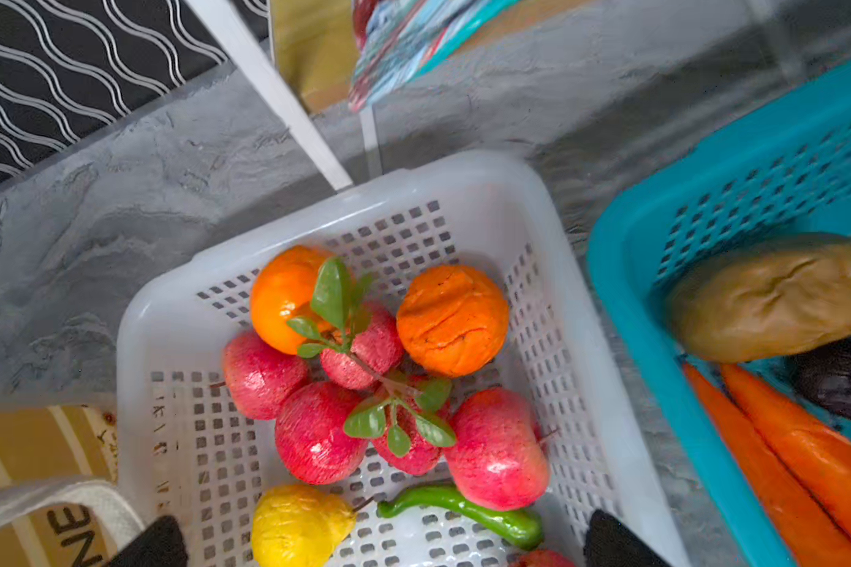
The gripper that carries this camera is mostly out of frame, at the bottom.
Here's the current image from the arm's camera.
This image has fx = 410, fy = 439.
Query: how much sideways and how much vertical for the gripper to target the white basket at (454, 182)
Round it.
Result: About 4 centimeters right and 4 centimeters up.
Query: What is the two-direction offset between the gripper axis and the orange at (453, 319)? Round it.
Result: Move 4 centimeters right and 3 centimeters down.
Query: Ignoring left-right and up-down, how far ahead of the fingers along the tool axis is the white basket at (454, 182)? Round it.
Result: 16 centimeters from the fingertips.
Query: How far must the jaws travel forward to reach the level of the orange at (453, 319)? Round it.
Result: 15 centimeters ahead.
